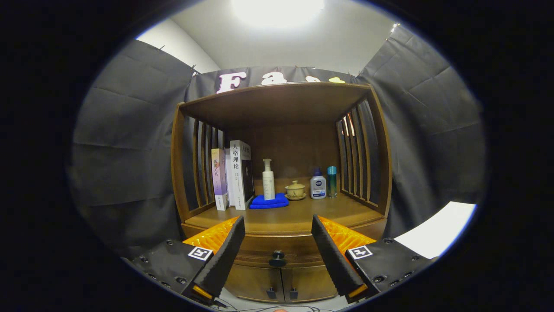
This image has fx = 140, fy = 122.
Ranking point (169,100) and point (380,162) by depth, the farther comes out as point (169,100).
The distance from the camera to point (343,224) is 11.0in.
A straight line from point (222,133) to point (343,224) would be 25.0in long.
Point (308,248) is at a depth of 10.2in.
From the lens, point (222,133) is about 24.6in away.
